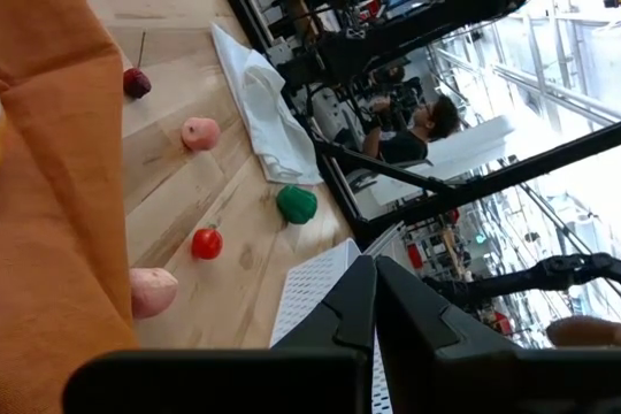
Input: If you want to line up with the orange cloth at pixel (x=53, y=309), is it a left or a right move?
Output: Left.
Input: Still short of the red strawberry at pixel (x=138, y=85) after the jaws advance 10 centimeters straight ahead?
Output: Yep.
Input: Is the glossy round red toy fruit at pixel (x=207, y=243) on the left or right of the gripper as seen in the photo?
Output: Left.
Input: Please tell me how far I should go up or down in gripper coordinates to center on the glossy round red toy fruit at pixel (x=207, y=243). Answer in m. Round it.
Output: Down by 0.07 meters.
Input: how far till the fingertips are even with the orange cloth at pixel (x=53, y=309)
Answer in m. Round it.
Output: About 0.03 meters.
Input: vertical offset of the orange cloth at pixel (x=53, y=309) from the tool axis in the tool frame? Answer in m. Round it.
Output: Down by 0.04 meters.
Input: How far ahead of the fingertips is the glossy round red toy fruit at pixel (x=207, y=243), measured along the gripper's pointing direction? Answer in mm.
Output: About 178 millimeters.
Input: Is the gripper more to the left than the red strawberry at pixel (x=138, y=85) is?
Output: Nope.
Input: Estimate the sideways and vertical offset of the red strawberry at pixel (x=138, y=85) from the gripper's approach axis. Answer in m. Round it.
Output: Left by 0.17 meters, then up by 0.05 meters.
